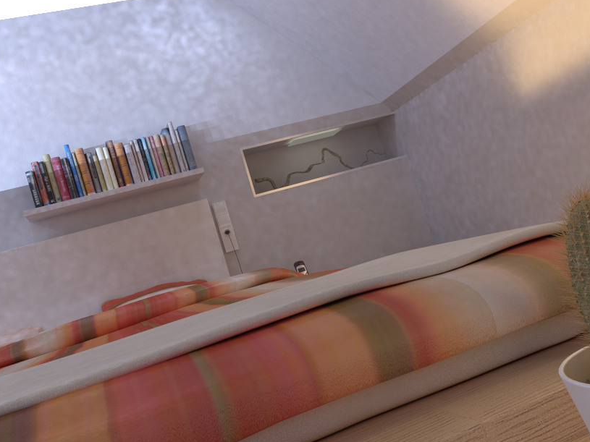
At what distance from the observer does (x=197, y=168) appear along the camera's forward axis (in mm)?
3654

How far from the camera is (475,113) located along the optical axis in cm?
325

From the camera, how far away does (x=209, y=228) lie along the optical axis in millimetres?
3526

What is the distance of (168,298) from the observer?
2.45m

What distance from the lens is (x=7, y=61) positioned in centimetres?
345

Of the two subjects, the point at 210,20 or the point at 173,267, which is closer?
the point at 173,267

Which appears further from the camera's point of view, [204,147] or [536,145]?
[204,147]

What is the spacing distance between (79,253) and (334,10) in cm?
184

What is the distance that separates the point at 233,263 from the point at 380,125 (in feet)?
4.63

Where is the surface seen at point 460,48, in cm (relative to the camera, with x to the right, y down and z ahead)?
(81, -85, 314)

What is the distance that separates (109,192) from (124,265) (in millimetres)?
393

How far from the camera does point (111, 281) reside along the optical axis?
3351mm

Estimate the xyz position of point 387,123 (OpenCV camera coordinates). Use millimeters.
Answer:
(599, -631, 4156)

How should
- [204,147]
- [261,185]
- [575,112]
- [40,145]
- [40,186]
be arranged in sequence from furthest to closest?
1. [261,185]
2. [204,147]
3. [40,145]
4. [40,186]
5. [575,112]

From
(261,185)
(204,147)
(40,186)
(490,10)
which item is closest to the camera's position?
(490,10)

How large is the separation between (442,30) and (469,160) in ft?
2.32

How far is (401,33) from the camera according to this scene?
10.8 ft

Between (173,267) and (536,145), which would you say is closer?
(536,145)

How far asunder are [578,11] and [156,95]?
2212 millimetres

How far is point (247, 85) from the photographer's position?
12.5ft

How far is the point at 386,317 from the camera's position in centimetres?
74

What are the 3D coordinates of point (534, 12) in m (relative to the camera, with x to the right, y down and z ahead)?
(1.00, -0.87, 2.68)

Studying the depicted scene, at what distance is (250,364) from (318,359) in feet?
0.24
